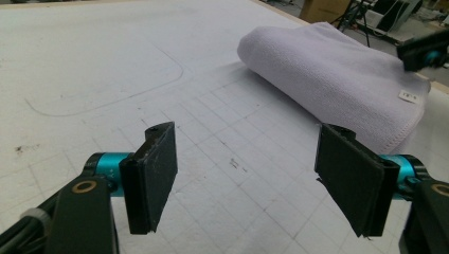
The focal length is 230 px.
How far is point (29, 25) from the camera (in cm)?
26.6
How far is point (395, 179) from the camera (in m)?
0.066
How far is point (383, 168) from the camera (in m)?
0.066
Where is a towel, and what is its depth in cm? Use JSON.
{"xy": [340, 74], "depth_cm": 22.5}
